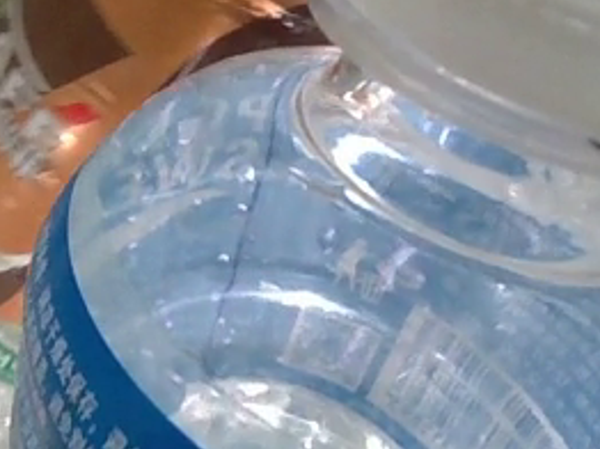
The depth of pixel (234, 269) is 72mm.
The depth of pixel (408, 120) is 74mm.
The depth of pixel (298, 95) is 81mm.
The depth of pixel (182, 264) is 72mm.
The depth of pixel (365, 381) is 68mm.
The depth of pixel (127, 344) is 68mm.
